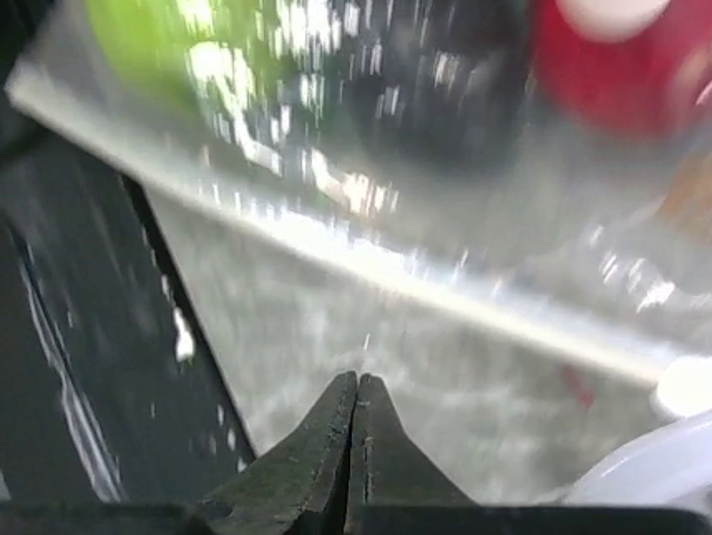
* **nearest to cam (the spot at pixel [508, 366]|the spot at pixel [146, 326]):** spot at pixel [508, 366]
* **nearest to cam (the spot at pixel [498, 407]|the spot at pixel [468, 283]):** spot at pixel [468, 283]
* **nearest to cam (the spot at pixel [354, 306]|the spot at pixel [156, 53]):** spot at pixel [156, 53]
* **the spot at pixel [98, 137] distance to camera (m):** 0.229
